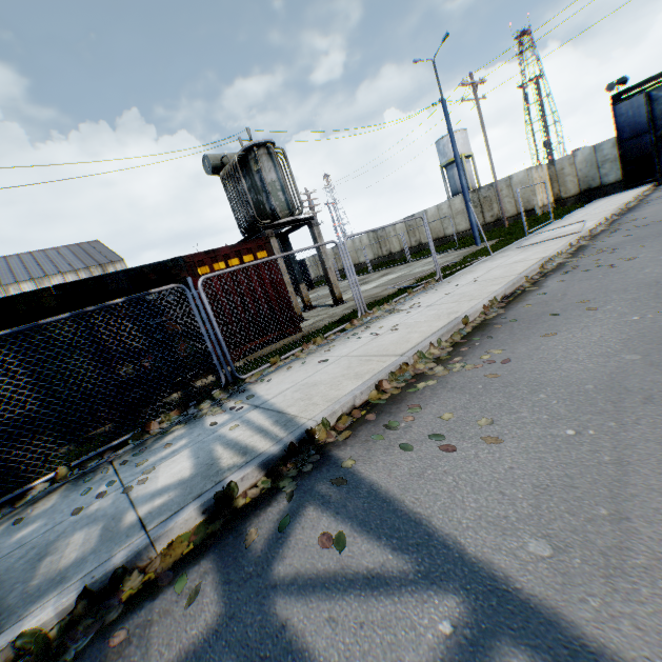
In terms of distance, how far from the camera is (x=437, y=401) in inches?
151

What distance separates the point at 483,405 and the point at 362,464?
4.54ft

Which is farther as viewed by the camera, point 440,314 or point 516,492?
point 440,314

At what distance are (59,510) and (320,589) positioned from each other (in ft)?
11.7

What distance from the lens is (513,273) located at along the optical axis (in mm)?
8416

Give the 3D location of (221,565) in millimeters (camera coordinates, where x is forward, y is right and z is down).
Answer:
(2524, -819, 1755)

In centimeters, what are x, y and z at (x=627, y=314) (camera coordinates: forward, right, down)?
(441, 388, -22)

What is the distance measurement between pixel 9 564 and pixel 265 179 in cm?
1143

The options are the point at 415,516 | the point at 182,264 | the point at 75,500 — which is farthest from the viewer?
the point at 182,264

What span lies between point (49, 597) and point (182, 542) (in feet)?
3.01

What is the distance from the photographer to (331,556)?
2.28 meters

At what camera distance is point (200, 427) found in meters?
5.00

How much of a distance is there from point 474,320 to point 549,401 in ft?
10.9

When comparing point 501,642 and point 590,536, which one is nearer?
point 501,642

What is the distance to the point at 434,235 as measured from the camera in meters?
30.7

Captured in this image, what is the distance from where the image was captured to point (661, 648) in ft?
4.41

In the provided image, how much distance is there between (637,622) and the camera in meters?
1.44

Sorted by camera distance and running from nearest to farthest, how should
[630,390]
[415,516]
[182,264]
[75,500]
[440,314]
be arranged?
[415,516], [630,390], [75,500], [440,314], [182,264]

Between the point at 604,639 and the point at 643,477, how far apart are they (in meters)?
1.09

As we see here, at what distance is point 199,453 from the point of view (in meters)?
4.13

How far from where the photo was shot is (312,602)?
2009 millimetres

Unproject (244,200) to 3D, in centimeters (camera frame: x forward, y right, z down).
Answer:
(1231, -316, -478)

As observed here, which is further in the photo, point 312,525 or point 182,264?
point 182,264
